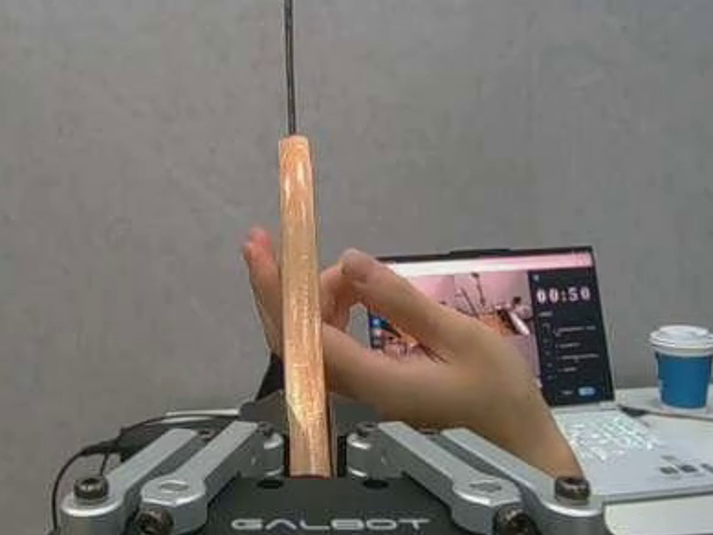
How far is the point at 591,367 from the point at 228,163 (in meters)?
0.637

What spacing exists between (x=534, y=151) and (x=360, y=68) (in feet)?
1.058

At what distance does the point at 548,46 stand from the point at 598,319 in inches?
18.21

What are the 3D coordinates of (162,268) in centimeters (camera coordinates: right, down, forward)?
(-32.6, 0.2, 117.7)

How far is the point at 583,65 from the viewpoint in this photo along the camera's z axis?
4.041 feet

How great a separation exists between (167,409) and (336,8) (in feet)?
2.394

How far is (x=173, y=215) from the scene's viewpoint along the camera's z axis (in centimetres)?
117.0

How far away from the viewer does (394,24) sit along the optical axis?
1185 millimetres

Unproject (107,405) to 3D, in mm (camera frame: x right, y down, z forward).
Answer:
(-424, 237, 1188)

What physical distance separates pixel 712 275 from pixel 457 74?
1.831 ft

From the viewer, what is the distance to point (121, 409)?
1.192m

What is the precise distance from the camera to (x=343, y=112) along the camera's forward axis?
1189 mm

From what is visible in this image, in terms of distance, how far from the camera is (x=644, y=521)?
78.2cm

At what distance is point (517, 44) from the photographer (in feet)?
3.983

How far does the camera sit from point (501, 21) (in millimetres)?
1206

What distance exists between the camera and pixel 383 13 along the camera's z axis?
3.873 feet

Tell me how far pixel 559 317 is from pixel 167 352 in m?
0.625

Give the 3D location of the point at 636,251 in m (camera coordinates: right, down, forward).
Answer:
(0.472, -0.027, 1.277)
